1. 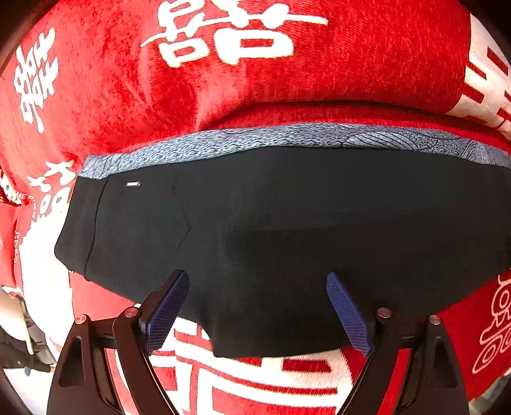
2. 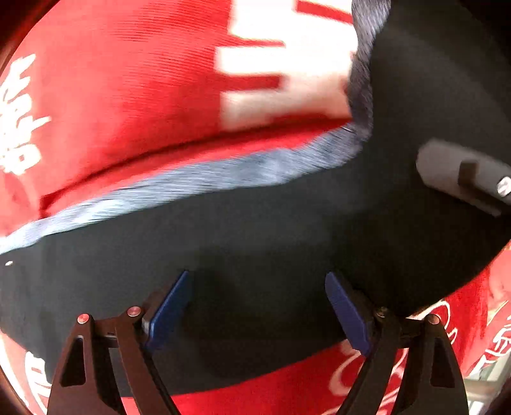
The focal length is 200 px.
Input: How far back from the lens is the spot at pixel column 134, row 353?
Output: 2 inches
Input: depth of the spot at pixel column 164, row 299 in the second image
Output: 3 inches
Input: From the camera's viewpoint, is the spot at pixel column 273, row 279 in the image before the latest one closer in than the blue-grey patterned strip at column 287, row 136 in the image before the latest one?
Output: Yes
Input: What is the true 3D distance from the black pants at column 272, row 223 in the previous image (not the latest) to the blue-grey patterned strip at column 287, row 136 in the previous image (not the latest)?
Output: 3 inches
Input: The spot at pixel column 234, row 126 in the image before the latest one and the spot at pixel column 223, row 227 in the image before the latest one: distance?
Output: 5 inches
